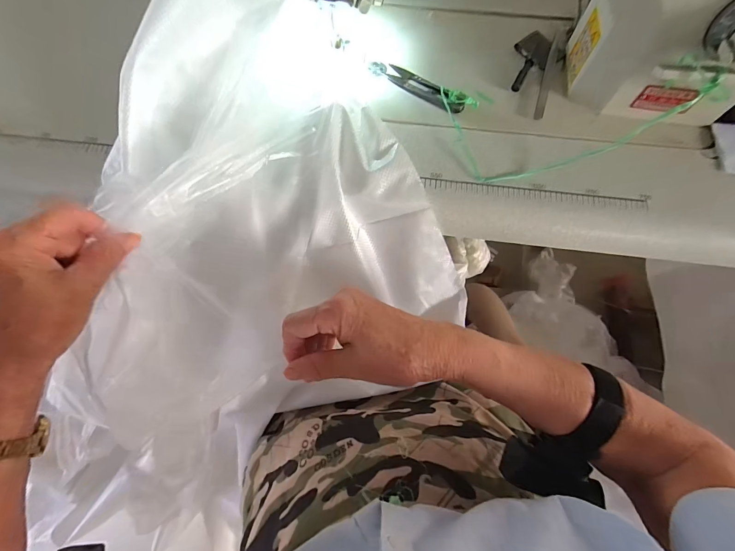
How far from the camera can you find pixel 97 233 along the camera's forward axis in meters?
0.249

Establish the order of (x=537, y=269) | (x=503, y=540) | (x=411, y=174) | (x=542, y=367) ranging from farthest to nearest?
(x=537, y=269)
(x=411, y=174)
(x=542, y=367)
(x=503, y=540)

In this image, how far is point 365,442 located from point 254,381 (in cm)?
12.8

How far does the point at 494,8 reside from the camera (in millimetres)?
434

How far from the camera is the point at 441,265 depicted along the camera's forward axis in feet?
1.276

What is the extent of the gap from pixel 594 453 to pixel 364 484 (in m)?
0.180

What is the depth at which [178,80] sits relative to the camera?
1.001ft

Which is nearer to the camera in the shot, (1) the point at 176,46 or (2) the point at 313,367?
(2) the point at 313,367

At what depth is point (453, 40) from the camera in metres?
0.411

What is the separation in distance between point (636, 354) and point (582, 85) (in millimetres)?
749

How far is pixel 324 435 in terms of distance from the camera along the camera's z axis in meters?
0.362

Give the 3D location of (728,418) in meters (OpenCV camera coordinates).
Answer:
(0.516, 0.205, 0.514)

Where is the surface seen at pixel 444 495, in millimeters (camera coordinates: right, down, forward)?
(62, 178, 292)

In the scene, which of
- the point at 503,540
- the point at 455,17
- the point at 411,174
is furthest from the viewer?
the point at 455,17

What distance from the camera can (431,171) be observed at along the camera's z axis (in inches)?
13.91

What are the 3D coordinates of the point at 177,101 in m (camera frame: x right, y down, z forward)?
(-0.165, -0.152, 0.313)

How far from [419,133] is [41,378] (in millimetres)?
359

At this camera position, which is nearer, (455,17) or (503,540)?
(503,540)

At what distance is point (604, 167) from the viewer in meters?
0.360

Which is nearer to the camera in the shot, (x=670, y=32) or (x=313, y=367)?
(x=313, y=367)

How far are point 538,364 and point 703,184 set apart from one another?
25.5 cm

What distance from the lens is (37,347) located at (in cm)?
21.0

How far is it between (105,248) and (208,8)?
20.7 cm
